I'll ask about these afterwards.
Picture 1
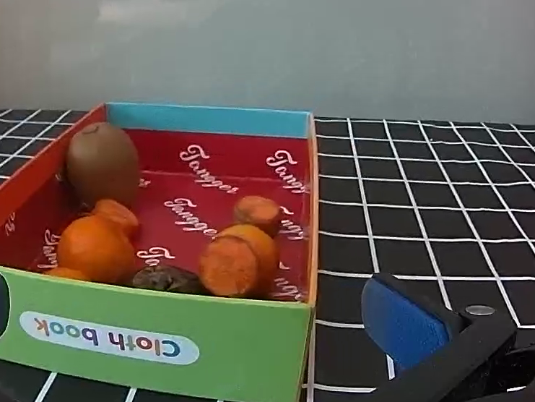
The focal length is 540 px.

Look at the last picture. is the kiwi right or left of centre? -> Left
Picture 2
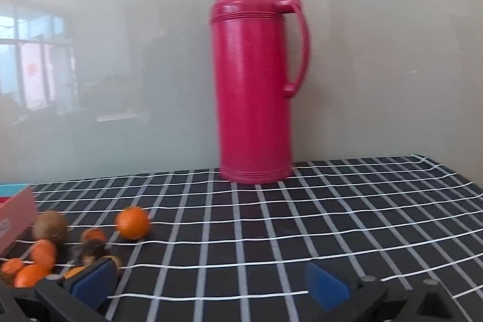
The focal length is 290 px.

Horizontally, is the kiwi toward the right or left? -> Left
